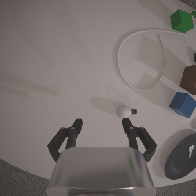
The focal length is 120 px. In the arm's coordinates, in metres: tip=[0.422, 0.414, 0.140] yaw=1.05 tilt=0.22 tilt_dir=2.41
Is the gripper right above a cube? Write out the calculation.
Cube: at (183, 104)
Going straight down, the gripper lands at: (101, 114)
Offset right in the picture ≈ 0.163 m
Offset up in the picture ≈ 0.022 m
Picture right, in the arm's axes = (cos(yaw), sin(yaw)) = (cos(1.05), sin(1.05)) = (0.498, 0.867)
Picture up, in the arm's axes = (-sin(yaw), cos(yaw)) = (-0.867, 0.498)
Move = offset right * picture right + offset up * picture up = 0.163 * (0.498, 0.867) + 0.022 * (-0.867, 0.498) = (0.062, 0.152) m
Target = tip + move = (0.422, 0.414) + (0.062, 0.152) = (0.484, 0.566) m
Distance to move = sqrt(0.062^2 + 0.152^2) = 0.164 m
Lined up (within 0.02 m)? 0.164 >= 0.02, so no
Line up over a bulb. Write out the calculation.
Bulb: at (125, 112)
Going straight down, the gripper lands at: (101, 114)
Offset right in the picture ≈ 0.042 m
Offset up in the picture ≈ 0.009 m
Picture right, in the arm's axes = (cos(yaw), sin(yaw)) = (cos(1.05), sin(1.05)) = (0.498, 0.867)
Picture up, in the arm's axes = (-sin(yaw), cos(yaw)) = (-0.867, 0.498)
Move = offset right * picture right + offset up * picture up = 0.042 * (0.498, 0.867) + 0.009 * (-0.867, 0.498) = (0.013, 0.041) m
Target = tip + move = (0.422, 0.414) + (0.013, 0.041) = (0.435, 0.455) m
Distance to move = sqrt(0.013^2 + 0.041^2) = 0.043 m
Already lined up (within 0.02 m)? 0.043 >= 0.02, so no
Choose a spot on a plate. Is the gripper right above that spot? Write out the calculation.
Plate: at (181, 154)
Going straight down, the gripper lands at: (101, 114)
Offset right in the picture ≈ 0.219 m
Offset up in the picture ≈ -0.130 m
Picture right, in the arm's axes = (cos(yaw), sin(yaw)) = (cos(1.05), sin(1.05)) = (0.498, 0.867)
Picture up, in the arm's axes = (-sin(yaw), cos(yaw)) = (-0.867, 0.498)
Move = offset right * picture right + offset up * picture up = 0.219 * (0.498, 0.867) + (-0.130) * (-0.867, 0.498) = (0.222, 0.125) m
Target = tip + move = (0.422, 0.414) + (0.222, 0.125) = (0.644, 0.539) m
Distance to move = sqrt(0.222^2 + 0.125^2) = 0.255 m
Lined up (within 0.02 m)? 0.255 >= 0.02, so no
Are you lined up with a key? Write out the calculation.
Key: at (190, 149)
Going straight down, the gripper lands at: (101, 114)
Offset right in the picture ≈ 0.251 m
Offset up in the picture ≈ -0.120 m
Picture right, in the arm's axes = (cos(yaw), sin(yaw)) = (cos(1.05), sin(1.05)) = (0.498, 0.867)
Picture up, in the arm's axes = (-sin(yaw), cos(yaw)) = (-0.867, 0.498)
Move = offset right * picture right + offset up * picture up = 0.251 * (0.498, 0.867) + (-0.120) * (-0.867, 0.498) = (0.229, 0.158) m
Target = tip + move = (0.422, 0.414) + (0.229, 0.158) = (0.651, 0.572) m
Distance to move = sqrt(0.229^2 + 0.158^2) = 0.278 m
Lined up (within 0.02 m)? 0.278 >= 0.02, so no
